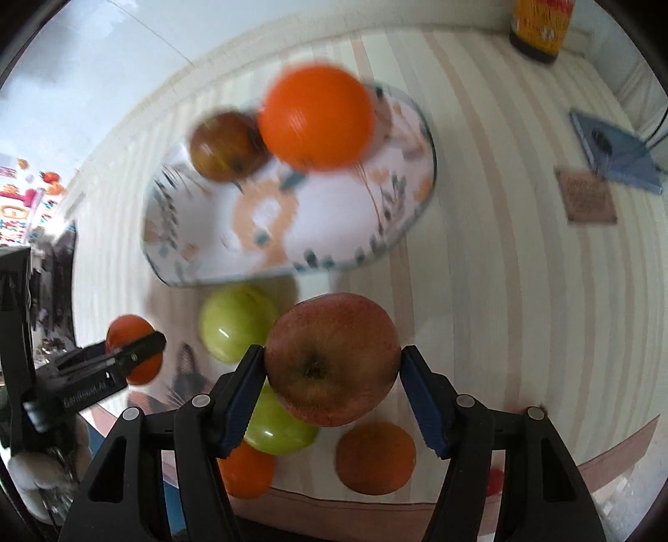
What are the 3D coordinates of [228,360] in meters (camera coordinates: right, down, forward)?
(-0.065, 0.048, 0.147)

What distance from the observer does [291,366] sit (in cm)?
9.5

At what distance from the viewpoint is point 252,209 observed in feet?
0.619

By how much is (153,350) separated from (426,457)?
0.736 ft

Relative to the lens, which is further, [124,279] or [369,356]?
[124,279]

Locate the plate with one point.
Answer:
(334, 225)

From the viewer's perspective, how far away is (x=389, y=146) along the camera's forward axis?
15.9cm

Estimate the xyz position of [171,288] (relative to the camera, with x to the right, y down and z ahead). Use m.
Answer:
(-0.159, 0.005, 0.220)

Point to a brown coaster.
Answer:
(587, 198)

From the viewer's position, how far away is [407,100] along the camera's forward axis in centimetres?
15.1

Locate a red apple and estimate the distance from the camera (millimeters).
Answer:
(332, 382), 91 millimeters

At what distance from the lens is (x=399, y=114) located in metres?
0.154

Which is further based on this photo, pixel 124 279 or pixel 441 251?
pixel 124 279

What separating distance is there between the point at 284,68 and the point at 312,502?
0.427 metres

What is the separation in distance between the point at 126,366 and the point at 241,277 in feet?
0.383

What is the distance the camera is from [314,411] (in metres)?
0.093

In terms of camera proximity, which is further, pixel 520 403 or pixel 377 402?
pixel 520 403

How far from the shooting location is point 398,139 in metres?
0.156

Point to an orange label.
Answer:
(538, 25)

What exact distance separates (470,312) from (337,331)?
100mm

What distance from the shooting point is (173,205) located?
0.688ft
